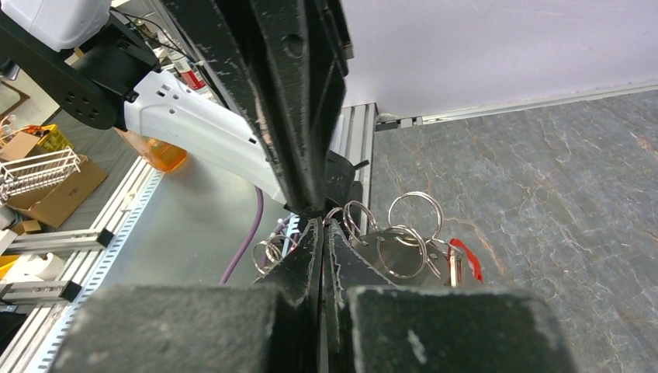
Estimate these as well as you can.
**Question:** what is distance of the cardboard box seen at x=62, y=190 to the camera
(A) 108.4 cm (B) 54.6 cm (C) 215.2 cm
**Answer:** C

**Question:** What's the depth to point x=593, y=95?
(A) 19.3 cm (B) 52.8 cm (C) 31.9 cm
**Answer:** B

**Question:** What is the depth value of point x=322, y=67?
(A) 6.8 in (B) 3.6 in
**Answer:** A

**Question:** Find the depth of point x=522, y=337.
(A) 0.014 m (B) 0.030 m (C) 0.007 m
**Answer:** B

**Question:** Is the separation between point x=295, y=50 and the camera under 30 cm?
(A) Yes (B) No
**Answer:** A

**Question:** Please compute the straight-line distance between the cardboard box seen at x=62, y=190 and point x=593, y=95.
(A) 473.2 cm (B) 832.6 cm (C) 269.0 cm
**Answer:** C

